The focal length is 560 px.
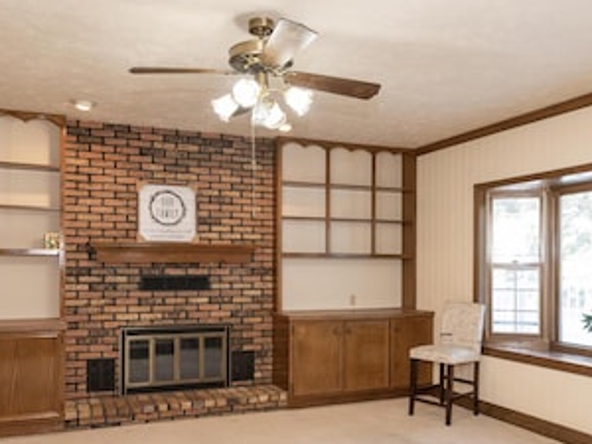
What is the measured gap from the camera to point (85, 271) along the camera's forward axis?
16.4 feet

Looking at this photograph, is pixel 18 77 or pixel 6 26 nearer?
pixel 6 26

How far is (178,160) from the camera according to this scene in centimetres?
545

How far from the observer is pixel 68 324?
15.9 feet

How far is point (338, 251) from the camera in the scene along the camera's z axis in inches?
240

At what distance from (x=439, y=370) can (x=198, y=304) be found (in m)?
2.53

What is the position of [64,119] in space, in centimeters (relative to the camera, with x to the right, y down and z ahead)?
(-203, -88, 488)

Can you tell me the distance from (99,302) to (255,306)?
5.02 ft

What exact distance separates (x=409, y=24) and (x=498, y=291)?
3.07 m

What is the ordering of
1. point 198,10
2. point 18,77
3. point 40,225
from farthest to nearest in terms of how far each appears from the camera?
point 40,225, point 18,77, point 198,10

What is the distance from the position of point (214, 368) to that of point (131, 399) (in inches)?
33.7

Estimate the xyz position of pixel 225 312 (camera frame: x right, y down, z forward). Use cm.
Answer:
(-71, 92, 551)

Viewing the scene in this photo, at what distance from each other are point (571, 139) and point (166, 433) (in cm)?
390

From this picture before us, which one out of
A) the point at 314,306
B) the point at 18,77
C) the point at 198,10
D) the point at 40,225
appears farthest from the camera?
the point at 314,306

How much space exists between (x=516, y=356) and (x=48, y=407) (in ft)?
12.9

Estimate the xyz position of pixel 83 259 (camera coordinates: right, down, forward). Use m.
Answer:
(-1.94, 0.35, 5.00)

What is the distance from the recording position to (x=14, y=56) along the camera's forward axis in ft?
11.5

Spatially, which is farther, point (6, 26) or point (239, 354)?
point (239, 354)

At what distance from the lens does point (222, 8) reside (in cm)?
289

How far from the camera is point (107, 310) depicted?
16.5ft

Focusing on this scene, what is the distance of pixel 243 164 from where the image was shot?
5727mm

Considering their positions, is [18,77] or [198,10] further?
[18,77]

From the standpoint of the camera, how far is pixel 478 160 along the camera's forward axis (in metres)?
5.45
